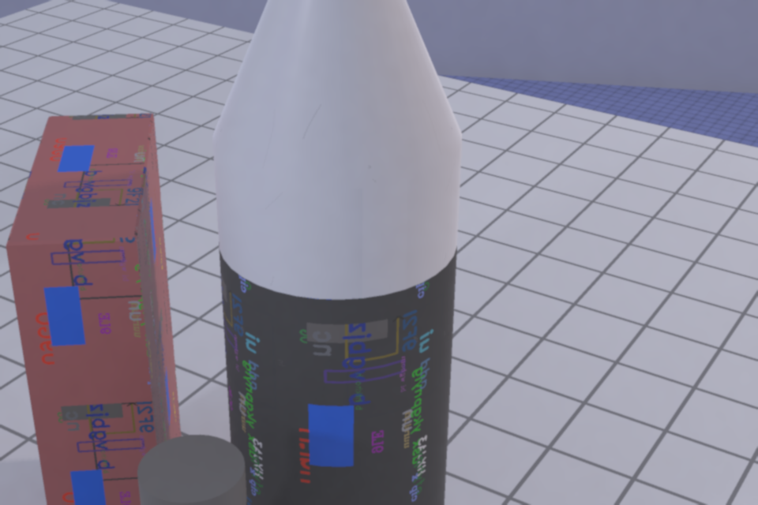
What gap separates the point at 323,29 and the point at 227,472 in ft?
0.413

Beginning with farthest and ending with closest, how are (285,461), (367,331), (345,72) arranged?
(285,461) > (367,331) > (345,72)

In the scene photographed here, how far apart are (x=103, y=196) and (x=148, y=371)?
5.8 centimetres

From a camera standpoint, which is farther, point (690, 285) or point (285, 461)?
point (690, 285)

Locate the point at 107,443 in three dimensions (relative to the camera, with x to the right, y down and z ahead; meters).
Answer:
(-0.090, 0.063, 0.400)

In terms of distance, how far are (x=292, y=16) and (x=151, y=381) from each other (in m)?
0.132

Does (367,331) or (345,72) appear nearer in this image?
(345,72)

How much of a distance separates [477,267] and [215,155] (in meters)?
0.331

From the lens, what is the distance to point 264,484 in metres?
0.397

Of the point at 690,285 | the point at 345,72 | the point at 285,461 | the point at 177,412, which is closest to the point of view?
the point at 345,72

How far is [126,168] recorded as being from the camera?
1.336 ft

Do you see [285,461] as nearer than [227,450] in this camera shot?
No

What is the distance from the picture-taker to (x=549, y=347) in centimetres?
60.3

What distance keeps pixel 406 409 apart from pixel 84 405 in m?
0.105

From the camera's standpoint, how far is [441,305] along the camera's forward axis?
1.233 feet

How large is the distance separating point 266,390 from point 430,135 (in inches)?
3.80

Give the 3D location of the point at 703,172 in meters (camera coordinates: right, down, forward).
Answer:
(0.211, -0.052, 0.784)

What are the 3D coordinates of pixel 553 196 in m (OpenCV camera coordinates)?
(0.108, -0.035, 0.751)

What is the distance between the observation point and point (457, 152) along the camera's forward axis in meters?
0.358

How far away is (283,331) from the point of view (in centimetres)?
36.2

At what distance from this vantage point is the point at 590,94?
3317 millimetres

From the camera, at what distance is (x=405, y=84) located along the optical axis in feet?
1.116

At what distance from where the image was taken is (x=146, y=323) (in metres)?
0.385
